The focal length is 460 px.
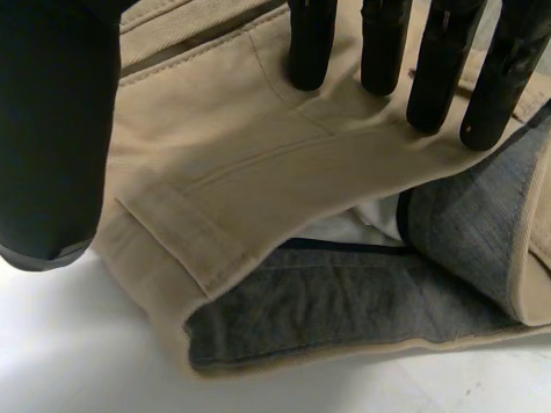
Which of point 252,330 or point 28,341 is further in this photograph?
point 252,330

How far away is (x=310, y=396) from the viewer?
0.133 meters

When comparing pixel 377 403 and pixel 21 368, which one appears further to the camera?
pixel 377 403

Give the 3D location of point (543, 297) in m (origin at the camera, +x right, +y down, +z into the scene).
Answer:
(0.113, 0.038, 0.183)

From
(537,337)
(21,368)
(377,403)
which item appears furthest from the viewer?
(537,337)

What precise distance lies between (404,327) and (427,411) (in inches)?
1.17

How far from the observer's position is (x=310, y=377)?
138mm

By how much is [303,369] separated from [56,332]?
2.77 inches

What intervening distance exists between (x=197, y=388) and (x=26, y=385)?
1.62 inches

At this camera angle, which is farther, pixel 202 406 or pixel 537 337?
pixel 537 337

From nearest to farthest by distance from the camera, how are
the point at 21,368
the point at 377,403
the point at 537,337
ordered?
the point at 21,368 → the point at 377,403 → the point at 537,337

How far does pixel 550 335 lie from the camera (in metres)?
0.199

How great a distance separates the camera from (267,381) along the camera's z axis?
132 mm

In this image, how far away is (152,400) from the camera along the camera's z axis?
0.116 metres

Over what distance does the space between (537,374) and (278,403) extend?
0.386 feet

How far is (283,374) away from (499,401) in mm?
85

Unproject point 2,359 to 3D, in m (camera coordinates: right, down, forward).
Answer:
(-0.066, 0.037, 0.112)

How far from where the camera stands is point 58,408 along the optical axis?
0.108 meters

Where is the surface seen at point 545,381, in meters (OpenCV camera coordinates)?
(0.110, 0.071, 0.176)

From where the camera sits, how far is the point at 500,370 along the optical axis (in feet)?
0.561

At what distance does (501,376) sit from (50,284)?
0.529ft

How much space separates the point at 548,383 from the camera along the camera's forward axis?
175 mm

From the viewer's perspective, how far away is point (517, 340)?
0.616 ft
